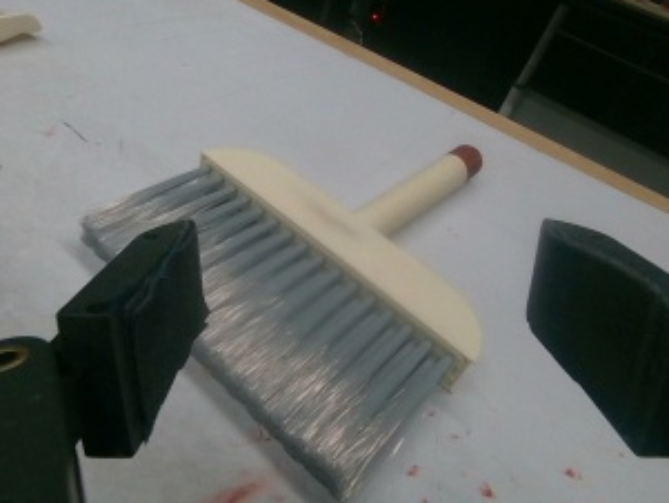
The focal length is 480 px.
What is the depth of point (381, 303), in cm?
19.9
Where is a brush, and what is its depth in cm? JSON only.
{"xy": [341, 332], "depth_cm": 18.4}
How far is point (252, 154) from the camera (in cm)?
24.7
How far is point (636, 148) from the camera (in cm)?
145.6
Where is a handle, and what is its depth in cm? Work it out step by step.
Position in the image: (425, 188)
Edge pixels: (413, 176), (433, 206)
Size in pixels = √((433 − 413)² + (206 − 176)²) = 36 px
Real size ≈ 2.1 cm
Distance = focal length × real size / size in pixels = 480 × 2.1 / 36 = 28.0 cm
